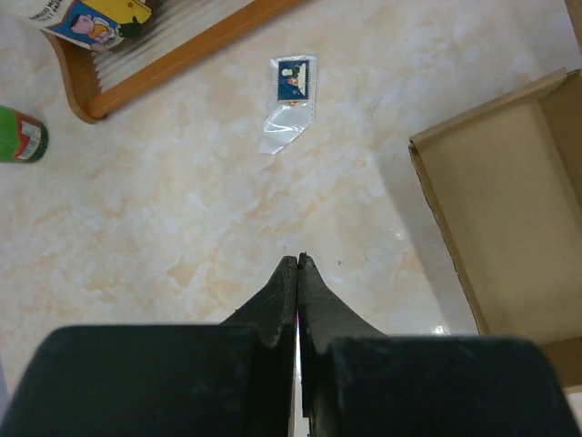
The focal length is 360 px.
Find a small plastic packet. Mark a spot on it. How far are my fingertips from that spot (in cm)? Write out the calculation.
Where the fingertips would meet: pixel (297, 265), depth ~ 14.9 cm
Small plastic packet: pixel (294, 73), depth ~ 33.7 cm
Forward = object depth - fingertip depth = 33.7 - 14.9 = 18.8 cm
Right of the fingertips ~ -0.2 cm
Down from the fingertips ~ -15.8 cm
Distance = sqrt(forward**2 + right**2 + down**2) = sqrt(18.8**2 + (-0.2)**2 + (-15.8)**2) = 24.6 cm
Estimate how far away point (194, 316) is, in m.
0.37
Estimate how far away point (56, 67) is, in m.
0.45
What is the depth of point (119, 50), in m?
0.39
